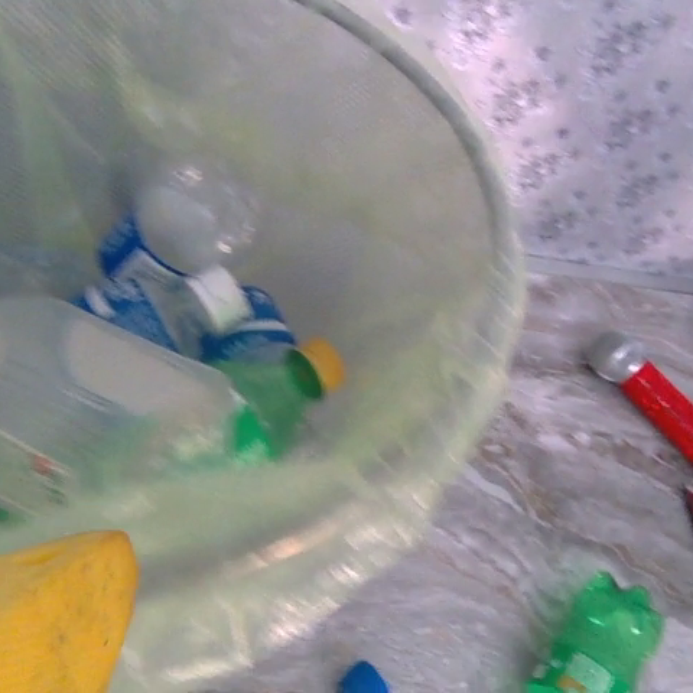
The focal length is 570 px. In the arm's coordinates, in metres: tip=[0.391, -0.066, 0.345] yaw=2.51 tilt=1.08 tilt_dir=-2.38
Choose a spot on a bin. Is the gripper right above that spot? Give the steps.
Bin: pixel (495, 289)
Where the gripper would land: (255, 687)
Offset right in the image ~ 0.040 m
Offset up in the image ~ 0.098 m
Image right, in the arm's axes = (cos(yaw), sin(yaw)) = (cos(2.51), sin(2.51)) = (-0.807, 0.590)
Image up, in the arm's axes = (-sin(yaw), cos(yaw)) = (-0.590, -0.807)
Move = offset right * image right + offset up * image up = 0.040 * (-0.807, 0.590) + 0.098 * (-0.590, -0.807) = (-0.090, -0.055) m
Goal = tip + move = (0.391, -0.066) + (-0.090, -0.055) = (0.301, -0.121) m
Distance to move = sqrt((-0.090)**2 + (-0.055)**2) = 0.105 m
Lined up (within 0.02 m)? 0.105 >= 0.02, so no
